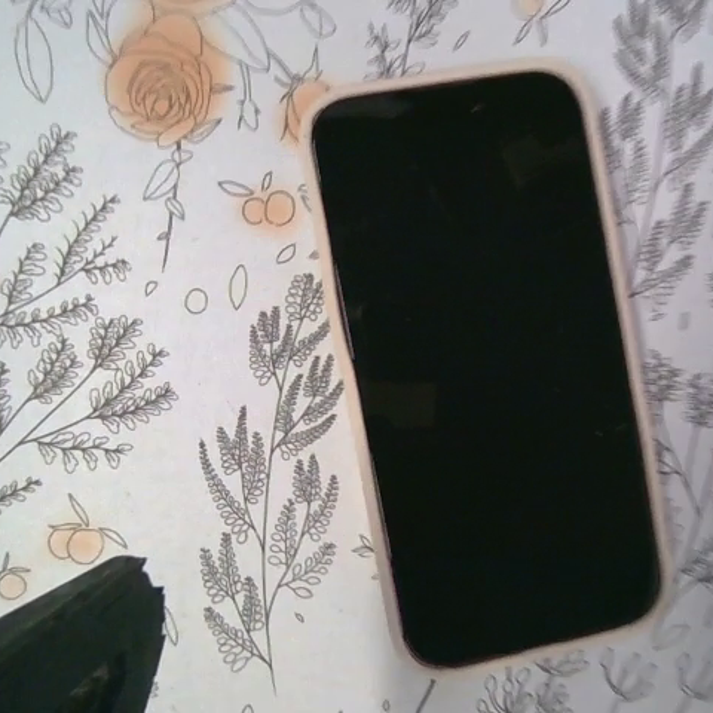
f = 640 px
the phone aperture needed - 80 millimetres
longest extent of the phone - 158 millimetres
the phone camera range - 169 millimetres
